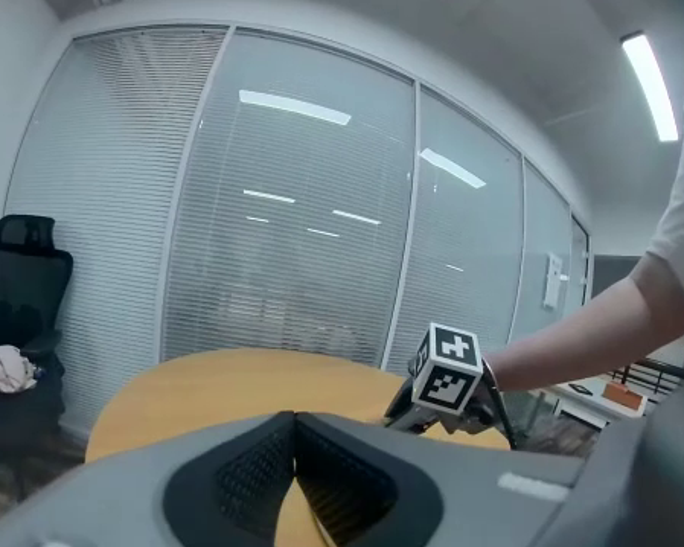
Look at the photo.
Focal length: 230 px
farther item, the surface at (363, 165) vs the surface at (147, 348): the surface at (363, 165)
the surface at (433, 401) camera range: 25.1 centimeters
the surface at (183, 313) depth (from camera): 82.5 centimeters
depth of the surface at (412, 278): 121.9 centimeters
the surface at (480, 401) or the surface at (185, 198) in front: the surface at (480, 401)
the surface at (480, 401)–the surface at (147, 348) distance: 117.2 centimeters
the surface at (412, 278) to the surface at (433, 401) straight line: 100.8 centimeters
